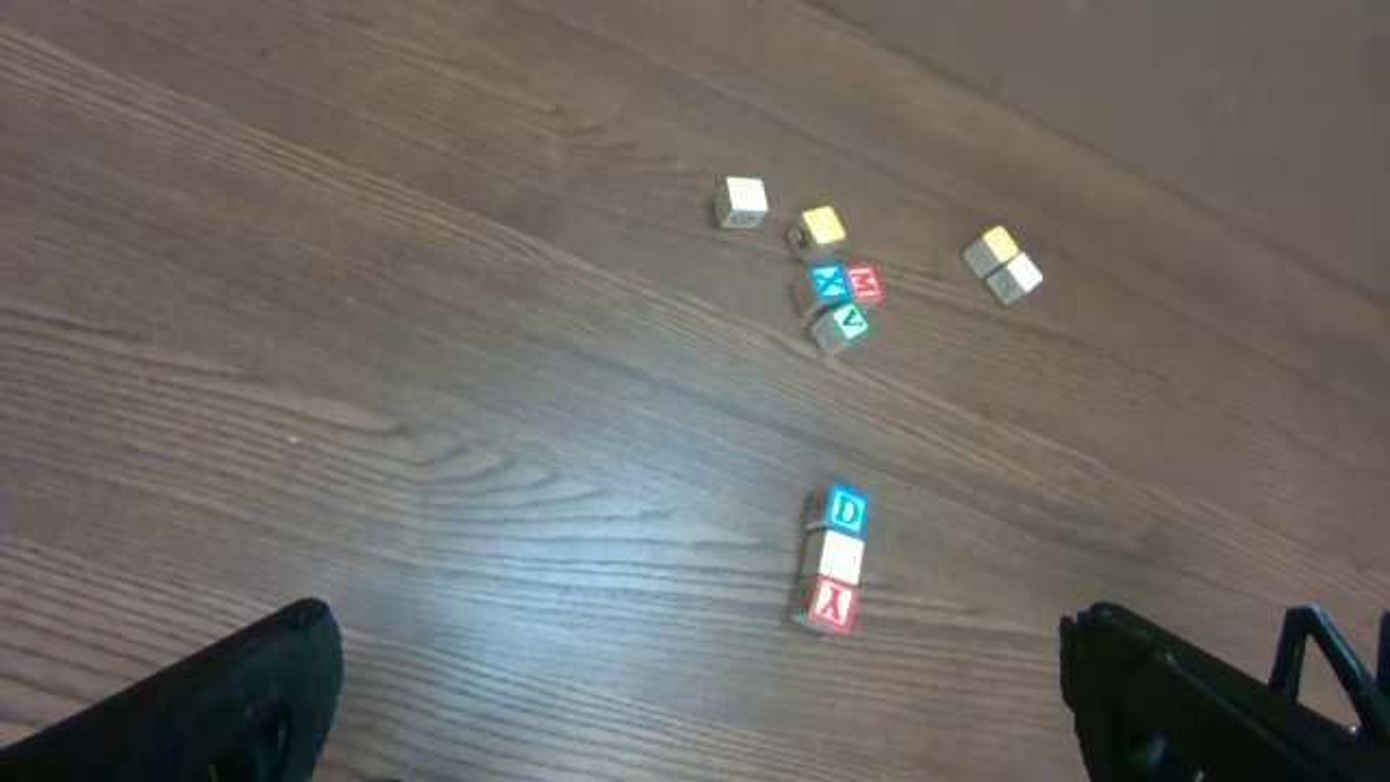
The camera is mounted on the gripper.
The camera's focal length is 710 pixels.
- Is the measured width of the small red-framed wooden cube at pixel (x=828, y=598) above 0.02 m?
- yes
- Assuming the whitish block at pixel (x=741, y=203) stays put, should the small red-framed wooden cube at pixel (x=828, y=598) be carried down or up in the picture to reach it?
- up
